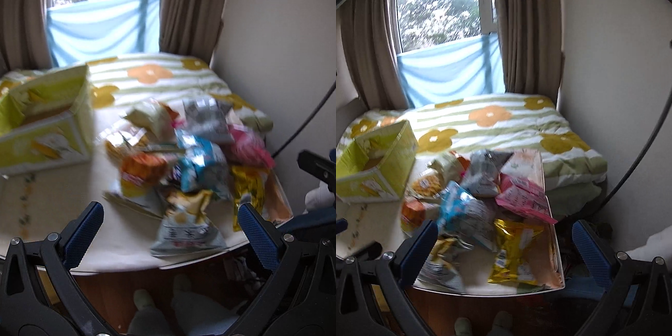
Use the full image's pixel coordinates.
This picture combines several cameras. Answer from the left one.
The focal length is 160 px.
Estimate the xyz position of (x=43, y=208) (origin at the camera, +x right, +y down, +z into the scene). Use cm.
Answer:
(-25.8, 8.8, 24.8)

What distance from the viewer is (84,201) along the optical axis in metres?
0.271

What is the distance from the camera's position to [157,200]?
262 millimetres

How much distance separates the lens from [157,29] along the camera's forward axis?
1034 millimetres

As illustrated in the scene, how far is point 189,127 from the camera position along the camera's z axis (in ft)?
1.058

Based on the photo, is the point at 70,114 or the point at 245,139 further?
the point at 245,139

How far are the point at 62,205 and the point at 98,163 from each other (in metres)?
0.123

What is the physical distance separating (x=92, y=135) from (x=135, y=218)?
230mm

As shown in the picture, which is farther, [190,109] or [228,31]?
[228,31]

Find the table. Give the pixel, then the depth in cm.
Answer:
(50, 207), 25.3 cm

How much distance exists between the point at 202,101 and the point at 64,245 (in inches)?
13.12

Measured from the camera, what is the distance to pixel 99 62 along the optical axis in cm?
98.4

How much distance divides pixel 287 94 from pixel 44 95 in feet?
3.415

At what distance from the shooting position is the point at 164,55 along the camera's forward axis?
1137mm

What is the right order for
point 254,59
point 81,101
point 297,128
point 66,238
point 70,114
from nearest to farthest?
point 66,238 < point 70,114 < point 81,101 < point 297,128 < point 254,59

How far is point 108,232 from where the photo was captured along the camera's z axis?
0.817ft

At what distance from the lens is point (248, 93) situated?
88.8 cm

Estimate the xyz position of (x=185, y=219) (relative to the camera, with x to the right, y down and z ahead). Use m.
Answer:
(0.024, 0.072, 0.214)
